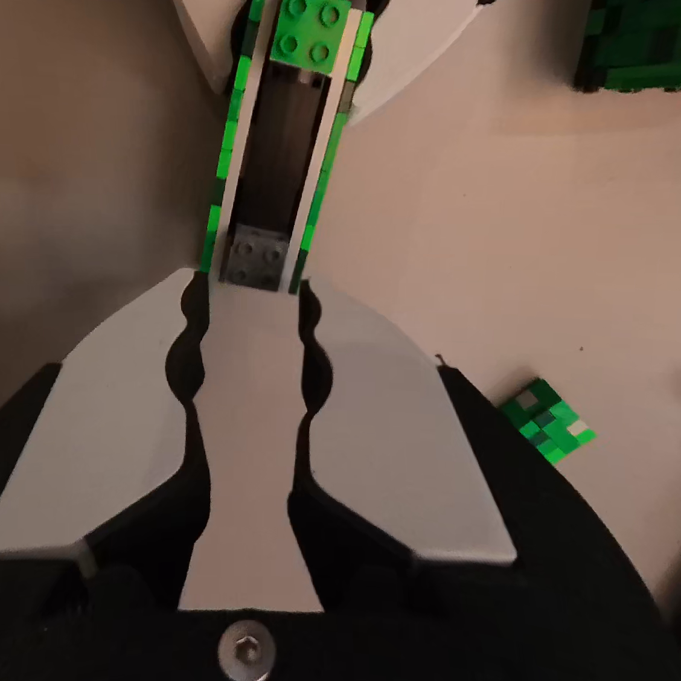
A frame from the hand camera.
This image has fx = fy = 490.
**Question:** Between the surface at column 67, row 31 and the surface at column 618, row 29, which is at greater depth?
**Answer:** The surface at column 618, row 29

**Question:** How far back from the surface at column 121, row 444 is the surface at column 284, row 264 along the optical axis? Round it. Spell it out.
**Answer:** Seven centimetres

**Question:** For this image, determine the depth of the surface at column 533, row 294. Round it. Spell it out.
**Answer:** Twenty-four centimetres

